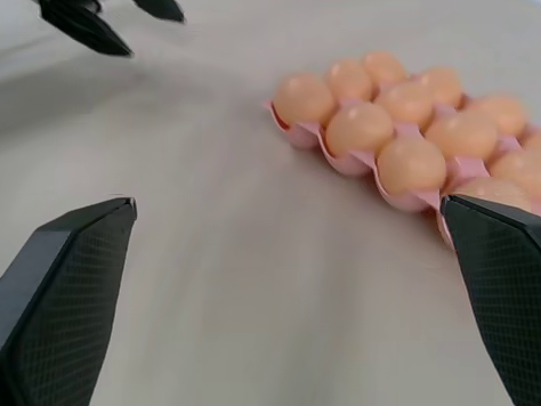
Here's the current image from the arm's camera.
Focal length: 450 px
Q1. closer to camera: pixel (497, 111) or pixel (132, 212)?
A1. Pixel (132, 212) sits closer.

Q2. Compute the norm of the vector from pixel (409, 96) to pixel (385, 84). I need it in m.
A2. 0.039m

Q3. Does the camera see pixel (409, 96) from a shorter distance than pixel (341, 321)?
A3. no

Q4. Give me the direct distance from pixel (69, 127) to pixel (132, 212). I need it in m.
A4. Close to 0.272m.

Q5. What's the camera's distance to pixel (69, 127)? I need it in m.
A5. I'd say 0.340m.

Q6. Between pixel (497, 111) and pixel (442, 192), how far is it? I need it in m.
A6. They're about 0.077m apart.

